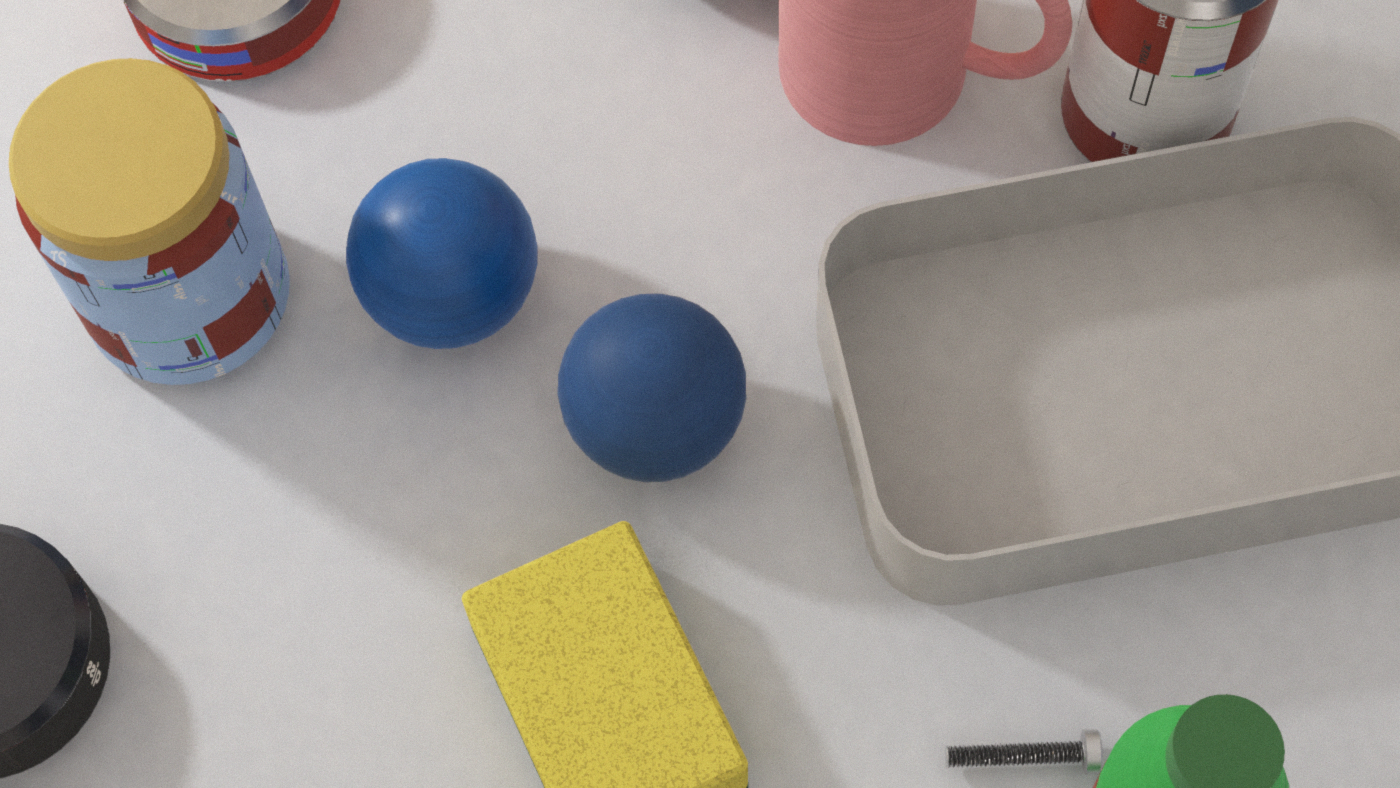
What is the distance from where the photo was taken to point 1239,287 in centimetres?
88.1

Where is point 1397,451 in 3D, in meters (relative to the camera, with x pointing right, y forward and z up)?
(0.251, 0.853, -0.021)

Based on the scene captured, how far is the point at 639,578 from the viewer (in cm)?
80.9

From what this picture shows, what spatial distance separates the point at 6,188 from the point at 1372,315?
0.519m

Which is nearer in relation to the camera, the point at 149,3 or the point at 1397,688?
the point at 1397,688

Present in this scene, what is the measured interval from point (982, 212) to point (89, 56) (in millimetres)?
357

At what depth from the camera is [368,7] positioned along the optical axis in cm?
94.3

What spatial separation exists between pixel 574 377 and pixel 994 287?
0.170 meters

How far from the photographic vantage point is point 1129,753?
0.681 meters

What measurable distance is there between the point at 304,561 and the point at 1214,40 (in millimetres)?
367

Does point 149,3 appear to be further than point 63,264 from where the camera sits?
Yes

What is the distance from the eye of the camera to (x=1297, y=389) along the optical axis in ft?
2.834

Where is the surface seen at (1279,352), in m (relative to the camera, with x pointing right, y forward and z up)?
(0.212, 0.870, 0.015)

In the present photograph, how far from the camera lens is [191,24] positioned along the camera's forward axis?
90.1cm

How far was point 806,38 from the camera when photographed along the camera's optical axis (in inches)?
34.04

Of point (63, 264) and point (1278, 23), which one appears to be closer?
point (63, 264)

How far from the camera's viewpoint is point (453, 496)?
2.816 ft
